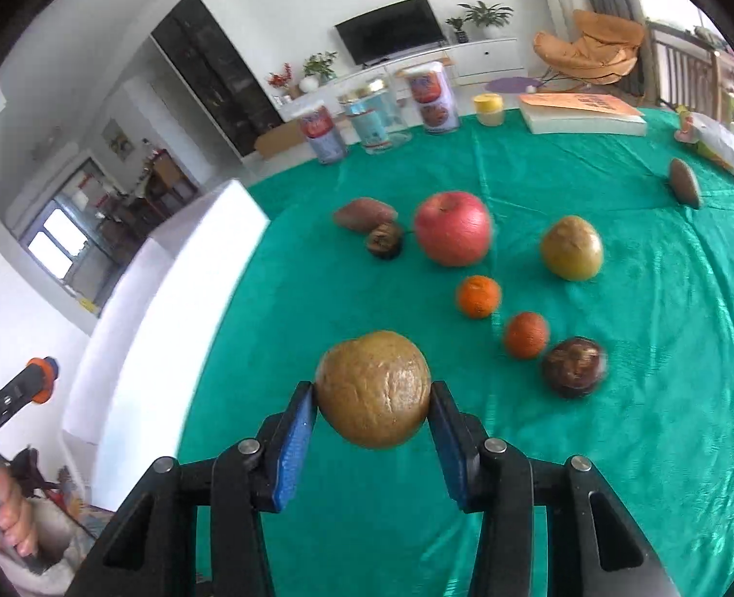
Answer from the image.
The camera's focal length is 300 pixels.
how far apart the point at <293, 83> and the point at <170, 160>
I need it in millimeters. 2182
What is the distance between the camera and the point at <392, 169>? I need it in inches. 16
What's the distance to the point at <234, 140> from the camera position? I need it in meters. 2.87
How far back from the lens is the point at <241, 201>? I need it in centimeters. 41
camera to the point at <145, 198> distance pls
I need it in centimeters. 304
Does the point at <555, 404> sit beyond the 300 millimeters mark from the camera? No.
